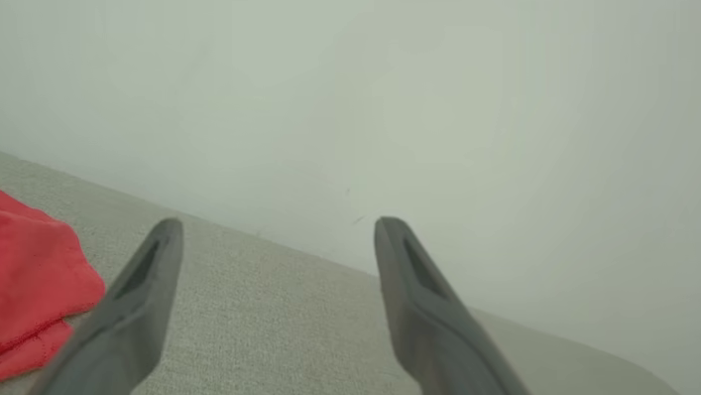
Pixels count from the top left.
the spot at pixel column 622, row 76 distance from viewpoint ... 687 millimeters.
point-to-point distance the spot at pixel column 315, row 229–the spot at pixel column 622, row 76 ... 445 millimeters.
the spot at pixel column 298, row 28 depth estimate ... 568 millimeters.
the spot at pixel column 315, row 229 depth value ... 672 millimeters.
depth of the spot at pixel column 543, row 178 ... 719 millimeters.
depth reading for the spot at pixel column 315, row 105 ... 606 millimeters.
